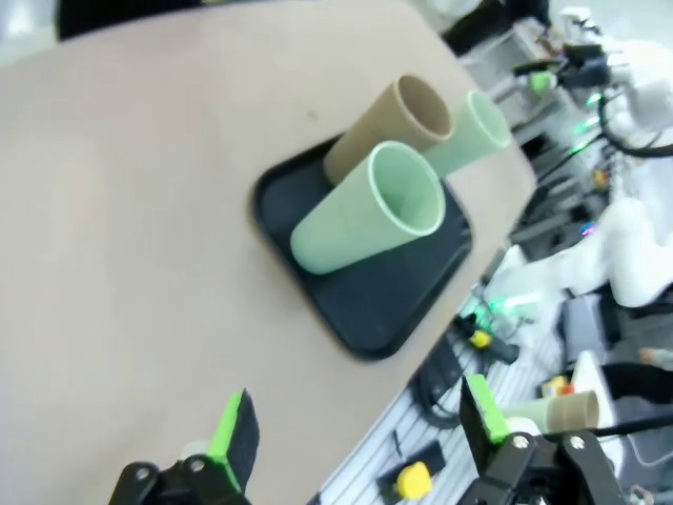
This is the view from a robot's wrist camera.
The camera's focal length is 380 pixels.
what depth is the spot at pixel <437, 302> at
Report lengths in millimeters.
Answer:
532 mm
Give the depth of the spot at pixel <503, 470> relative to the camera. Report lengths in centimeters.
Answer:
7.6 cm
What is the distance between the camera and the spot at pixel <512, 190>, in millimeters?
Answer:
786 mm
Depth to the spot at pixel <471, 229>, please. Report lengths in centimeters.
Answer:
61.6 cm
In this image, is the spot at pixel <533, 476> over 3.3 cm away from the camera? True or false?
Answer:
True
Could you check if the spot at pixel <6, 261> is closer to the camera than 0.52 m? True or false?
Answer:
True
